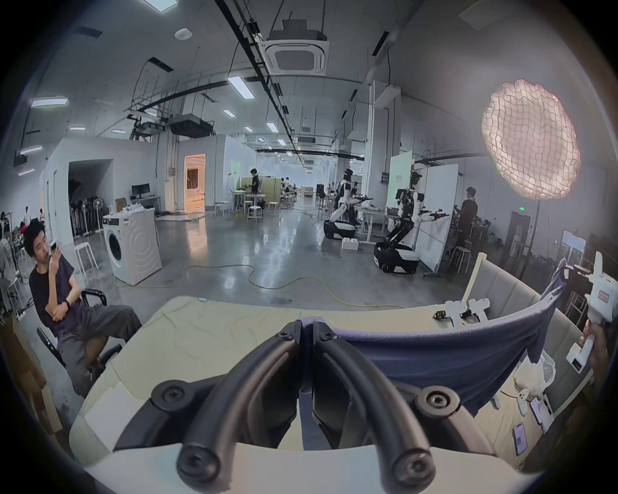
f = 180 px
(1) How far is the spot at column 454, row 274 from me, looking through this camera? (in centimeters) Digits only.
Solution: 259.1
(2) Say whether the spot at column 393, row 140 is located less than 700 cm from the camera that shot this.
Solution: yes
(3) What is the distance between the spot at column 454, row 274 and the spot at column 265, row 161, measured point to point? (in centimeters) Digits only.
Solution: 693.3
